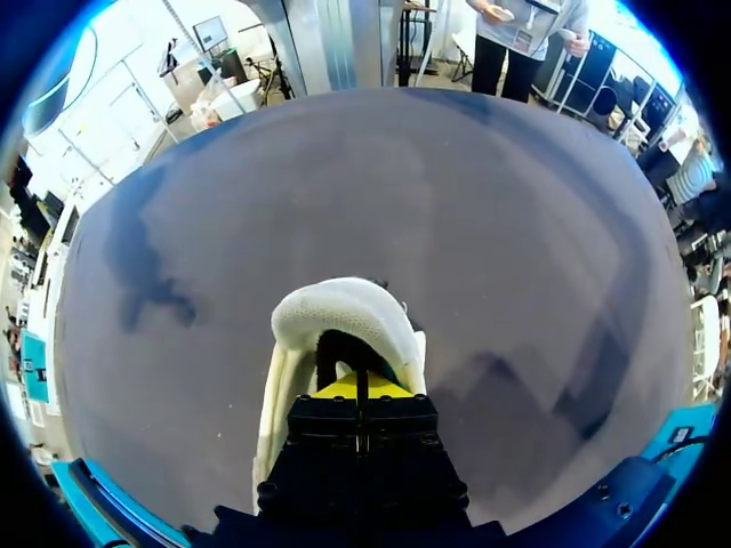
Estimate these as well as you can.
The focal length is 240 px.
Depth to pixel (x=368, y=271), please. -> Depth: 19.7 centimeters.
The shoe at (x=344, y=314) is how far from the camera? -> Around 6.7 centimeters.
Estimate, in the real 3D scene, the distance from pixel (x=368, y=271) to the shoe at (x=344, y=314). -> It comes to 13.2 centimeters.
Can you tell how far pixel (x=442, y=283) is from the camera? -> Roughly 19.0 centimeters from the viewpoint.
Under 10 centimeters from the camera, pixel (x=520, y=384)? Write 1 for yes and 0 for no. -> 0
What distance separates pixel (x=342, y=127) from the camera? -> 26.2 centimeters, roughly.
